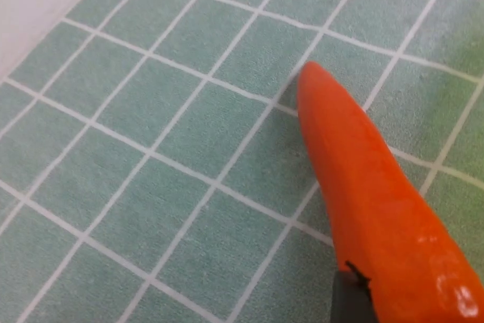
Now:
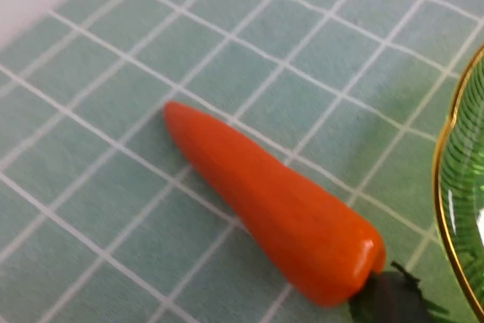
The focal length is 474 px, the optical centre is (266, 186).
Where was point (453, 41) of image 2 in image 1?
out of view
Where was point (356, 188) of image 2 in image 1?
[434, 161]
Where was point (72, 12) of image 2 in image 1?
[86, 15]
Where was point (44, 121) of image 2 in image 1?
[70, 136]
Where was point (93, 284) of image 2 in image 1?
[141, 313]
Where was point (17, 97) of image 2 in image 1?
[39, 115]
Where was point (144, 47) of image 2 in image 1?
[165, 40]
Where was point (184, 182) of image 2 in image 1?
[227, 183]
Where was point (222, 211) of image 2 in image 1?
[275, 212]
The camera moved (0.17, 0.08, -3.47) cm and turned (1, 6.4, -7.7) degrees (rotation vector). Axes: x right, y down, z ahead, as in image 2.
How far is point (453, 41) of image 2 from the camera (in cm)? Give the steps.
Match in image 1: out of view, so can't triangulate
Depth ≈ 26.7 cm
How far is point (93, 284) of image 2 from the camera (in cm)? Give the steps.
Match in image 1: (141, 313)
Lens distortion: small
Without the rotation = (141, 313) rotated by (-1, -6.4, 7.7) degrees = (64, 305)
Shift in x = 64 - 93 = -29 px
Pixels from centre = 64 - 266 = -202 px
Depth = (focal length × move right - pixels from centre × move ahead) / shift = (474 × 0.17 - (-202) × (-3.47)) / (-29) = (80.58 - 700.94) / (-29) = -620.36 / (-29) = 21.4 cm
